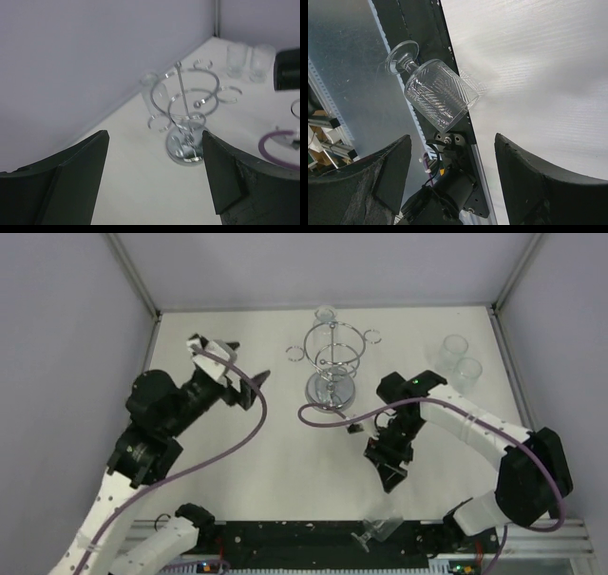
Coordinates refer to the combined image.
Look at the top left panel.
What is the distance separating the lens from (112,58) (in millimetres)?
667

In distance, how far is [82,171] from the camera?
99 mm

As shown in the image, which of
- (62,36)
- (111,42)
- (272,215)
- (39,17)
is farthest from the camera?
(111,42)

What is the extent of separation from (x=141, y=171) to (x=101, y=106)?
0.325 metres

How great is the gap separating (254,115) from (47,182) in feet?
2.054

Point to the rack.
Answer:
(188, 119)

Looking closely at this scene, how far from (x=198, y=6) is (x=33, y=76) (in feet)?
2.337

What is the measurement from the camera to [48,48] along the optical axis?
52.2cm

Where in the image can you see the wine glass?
(153, 96)

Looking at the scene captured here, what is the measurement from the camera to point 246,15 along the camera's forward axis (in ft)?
2.552

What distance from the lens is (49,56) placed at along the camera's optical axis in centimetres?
53.3

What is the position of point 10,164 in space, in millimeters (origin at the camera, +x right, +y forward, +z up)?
(-480, 614, -175)

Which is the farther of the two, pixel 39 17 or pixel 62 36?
pixel 62 36

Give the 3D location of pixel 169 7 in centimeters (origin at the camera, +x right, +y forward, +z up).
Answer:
(6.7, 71.2, 41.4)

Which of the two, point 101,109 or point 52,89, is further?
point 101,109

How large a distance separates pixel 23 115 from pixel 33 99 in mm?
62

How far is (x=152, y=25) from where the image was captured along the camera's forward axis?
708mm

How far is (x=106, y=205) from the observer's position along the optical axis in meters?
0.514

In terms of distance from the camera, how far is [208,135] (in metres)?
0.129
